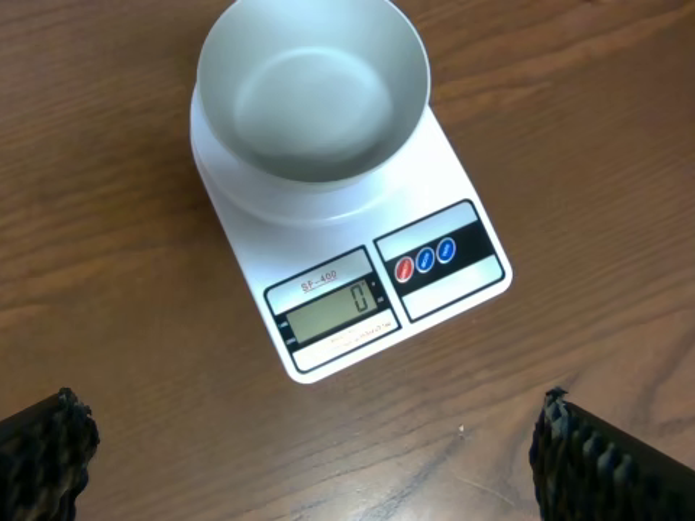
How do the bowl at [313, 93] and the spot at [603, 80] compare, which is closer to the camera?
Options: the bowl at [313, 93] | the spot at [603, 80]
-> the bowl at [313, 93]
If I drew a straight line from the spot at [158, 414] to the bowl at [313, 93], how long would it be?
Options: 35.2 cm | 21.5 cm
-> 21.5 cm
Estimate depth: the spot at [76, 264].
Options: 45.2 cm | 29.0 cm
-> 29.0 cm
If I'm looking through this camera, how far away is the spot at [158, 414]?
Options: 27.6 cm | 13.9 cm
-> 27.6 cm
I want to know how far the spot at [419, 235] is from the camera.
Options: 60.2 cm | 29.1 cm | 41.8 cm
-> 29.1 cm
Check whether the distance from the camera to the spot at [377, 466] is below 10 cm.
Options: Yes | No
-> No
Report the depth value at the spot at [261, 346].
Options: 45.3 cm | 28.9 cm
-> 28.9 cm
